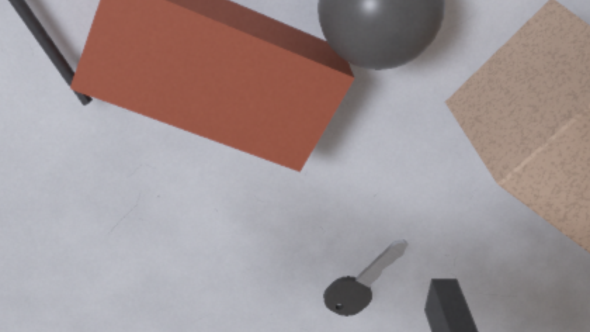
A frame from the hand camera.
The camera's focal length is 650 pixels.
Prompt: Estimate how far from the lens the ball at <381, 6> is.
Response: Approximately 20.3 centimeters.

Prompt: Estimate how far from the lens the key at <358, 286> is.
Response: Approximately 31.9 centimeters.

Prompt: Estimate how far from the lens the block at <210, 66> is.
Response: Approximately 22.2 centimeters.

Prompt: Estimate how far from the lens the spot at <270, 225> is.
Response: Approximately 29.8 centimeters.

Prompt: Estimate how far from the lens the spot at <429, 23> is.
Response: Approximately 20.9 centimeters.

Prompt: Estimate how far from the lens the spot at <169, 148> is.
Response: Approximately 27.0 centimeters.

